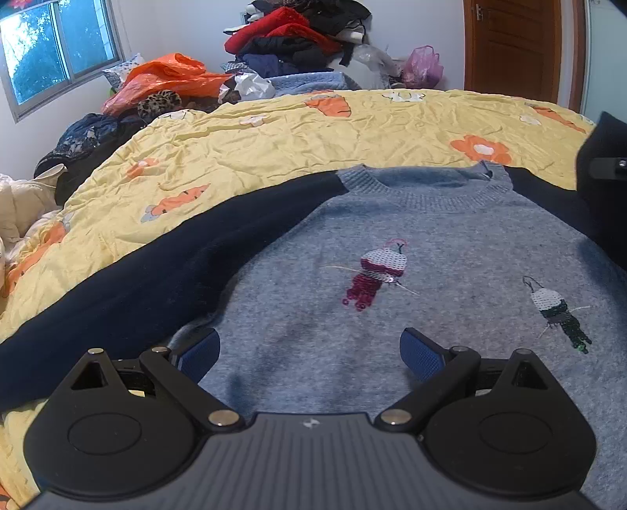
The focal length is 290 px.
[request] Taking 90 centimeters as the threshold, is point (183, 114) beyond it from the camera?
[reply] Nope.
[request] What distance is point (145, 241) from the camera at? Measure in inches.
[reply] 11.5
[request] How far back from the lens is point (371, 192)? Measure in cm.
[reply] 28.5
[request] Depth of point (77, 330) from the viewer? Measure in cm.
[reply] 20.0
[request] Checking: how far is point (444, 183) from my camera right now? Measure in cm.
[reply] 28.8
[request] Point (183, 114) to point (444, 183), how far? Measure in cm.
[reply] 64.8
